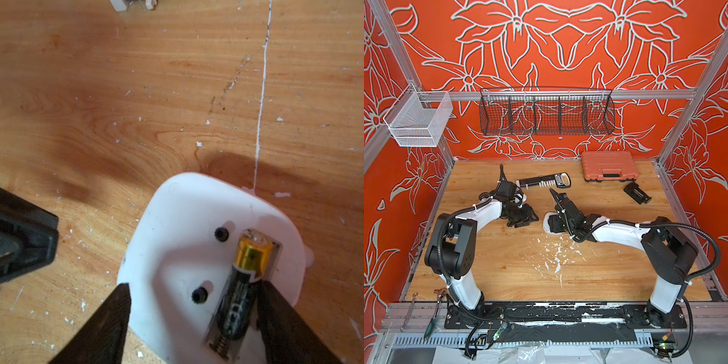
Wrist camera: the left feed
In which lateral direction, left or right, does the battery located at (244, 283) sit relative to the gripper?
right
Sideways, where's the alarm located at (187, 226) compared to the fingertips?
left: 0.5 centimetres
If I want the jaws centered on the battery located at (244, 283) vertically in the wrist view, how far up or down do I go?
up: 1.0 centimetres
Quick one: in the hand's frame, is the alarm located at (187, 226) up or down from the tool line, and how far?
up: 1.8 centimetres
